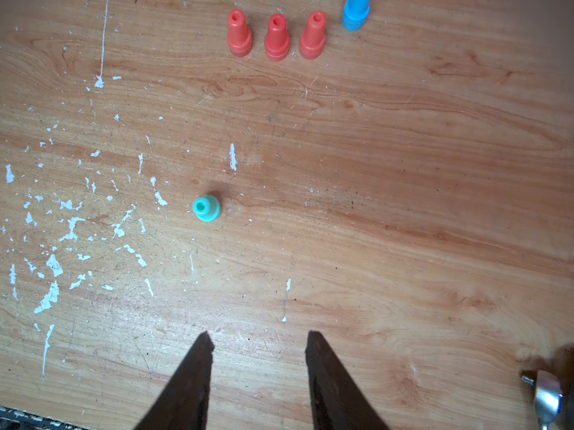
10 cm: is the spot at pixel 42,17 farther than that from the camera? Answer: yes
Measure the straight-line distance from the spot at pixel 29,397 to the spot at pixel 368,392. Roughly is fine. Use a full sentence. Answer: As the crow flies, the spot at pixel 29,397 to the spot at pixel 368,392 is 36 cm.
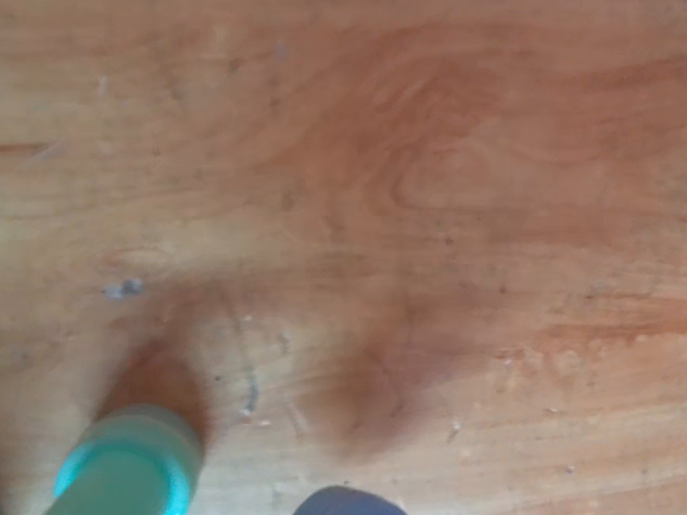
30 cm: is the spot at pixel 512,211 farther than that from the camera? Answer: no
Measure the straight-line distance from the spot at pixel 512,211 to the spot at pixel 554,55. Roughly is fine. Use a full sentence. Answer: As the crow flies, the spot at pixel 512,211 to the spot at pixel 554,55 is 4 cm.
